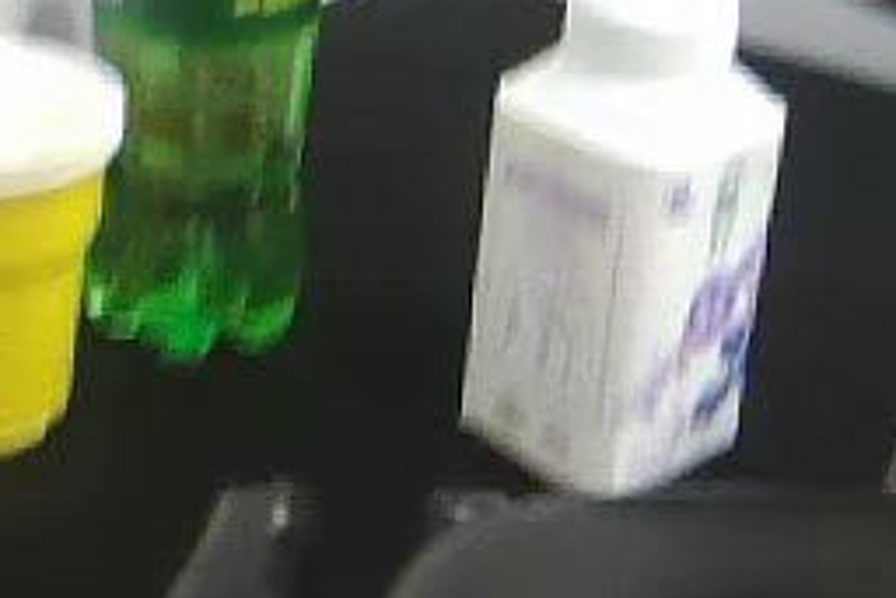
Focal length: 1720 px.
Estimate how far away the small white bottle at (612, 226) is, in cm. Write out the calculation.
Real size ~ 6.9 cm
Endpoints: (479, 209), (764, 247)
Size in the image = sqrt((764 - 479)**2 + (247 - 209)**2) = 288 px
Depth = focal length * real size / size in the image = 1720 * 6.9 / 288 = 41.2 cm
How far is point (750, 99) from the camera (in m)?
0.407
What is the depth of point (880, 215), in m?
0.579
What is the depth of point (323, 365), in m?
0.464
